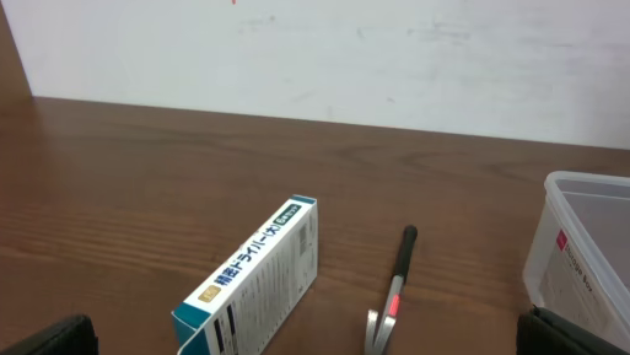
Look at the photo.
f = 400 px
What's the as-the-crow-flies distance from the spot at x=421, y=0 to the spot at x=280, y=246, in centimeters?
40.0 cm
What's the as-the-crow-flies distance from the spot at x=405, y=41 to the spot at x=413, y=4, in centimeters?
4.6 cm
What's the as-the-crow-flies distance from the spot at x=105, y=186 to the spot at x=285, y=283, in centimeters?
28.0 cm
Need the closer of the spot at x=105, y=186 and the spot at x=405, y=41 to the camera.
The spot at x=105, y=186
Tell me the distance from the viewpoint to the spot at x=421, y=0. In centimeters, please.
51.1 cm
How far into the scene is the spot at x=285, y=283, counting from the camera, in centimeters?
28.4 cm
